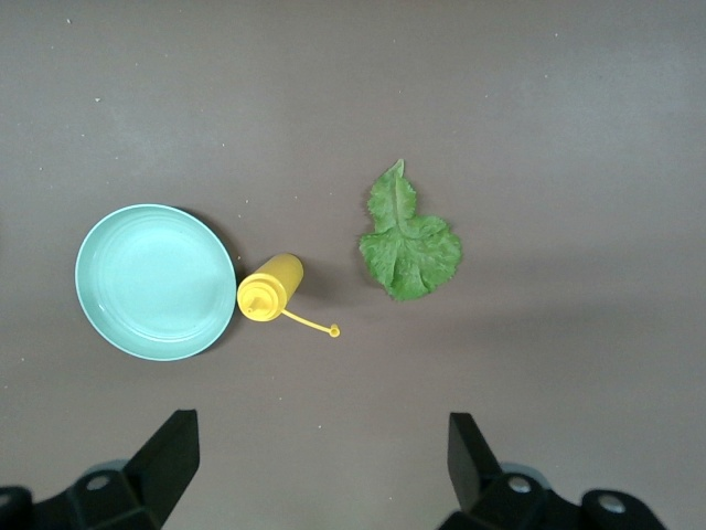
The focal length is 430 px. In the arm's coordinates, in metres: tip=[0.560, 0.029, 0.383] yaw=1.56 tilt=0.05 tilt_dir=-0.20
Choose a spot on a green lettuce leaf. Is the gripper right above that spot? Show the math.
Green lettuce leaf: at (413, 253)
Where the gripper would land: (347, 264)
Gap right in the image ≈ 0.082 m
Gap up in the image ≈ 0.015 m
Image right, in the arm's axes = (cos(yaw), sin(yaw)) = (cos(1.56), sin(1.56)) = (0.011, 1.000)
Image up, in the arm's axes = (-sin(yaw), cos(yaw)) = (-1.000, 0.011)
Move = gap right × image right + gap up × image up = 0.082 × (0.011, 1.000) + 0.015 × (-1.000, 0.011) = (-0.014, 0.082) m
New position = tip + move = (0.560, 0.029) + (-0.014, 0.082) = (0.546, 0.111) m
Length of the move = √((-0.014)² + 0.082²) = 0.083 m
Lined up (within 0.02 m)? 0.083 ≥ 0.02, so no
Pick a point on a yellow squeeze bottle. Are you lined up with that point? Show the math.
Yellow squeeze bottle: at (266, 292)
Where the gripper would land: (347, 264)
Gap right in the image ≈ -0.072 m
Gap up in the image ≈ -0.001 m
Image right, in the arm's axes = (cos(yaw), sin(yaw)) = (cos(1.56), sin(1.56)) = (0.011, 1.000)
Image up, in the arm's axes = (-sin(yaw), cos(yaw)) = (-1.000, 0.011)
Move = gap right × image right + gap up × image up = -0.072 × (0.011, 1.000) + (-0.001) × (-1.000, 0.011) = (0.000, -0.072) m
New position = tip + move = (0.560, 0.029) + (0.000, -0.072) = (0.560, -0.043) m
Length of the move = √(0.000² + (-0.072)²) = 0.072 m
Lined up (within 0.02 m)? 0.072 ≥ 0.02, so no
